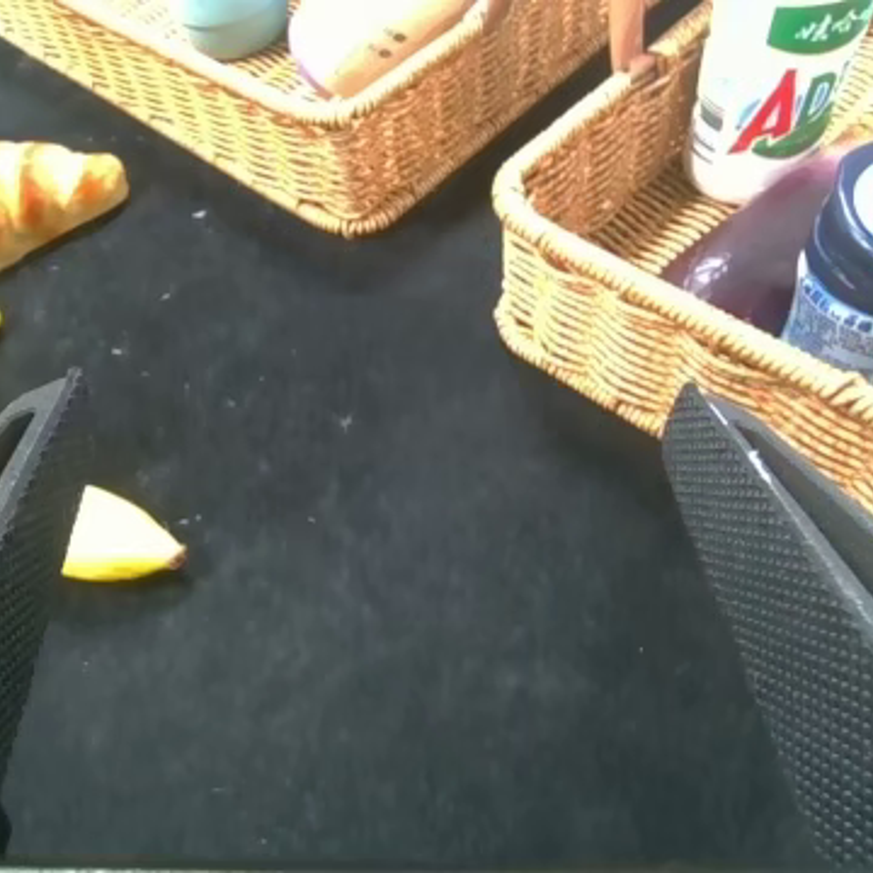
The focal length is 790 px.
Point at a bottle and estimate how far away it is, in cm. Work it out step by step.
Pixel: (779, 49)
Edges: (700, 78), (833, 108)
Apparent size = √((833 - 700)² + (108 - 78)²) = 136 px
Actual size ≈ 4.9 cm
Depth = focal length · actual size / apparent size = 790 · 4.9 / 136 = 28.5 cm
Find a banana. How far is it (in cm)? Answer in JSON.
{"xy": [122, 546], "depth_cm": 28.1}
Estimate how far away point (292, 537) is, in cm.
29.8
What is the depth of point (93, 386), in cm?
35.6
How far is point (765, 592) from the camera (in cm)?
9.8
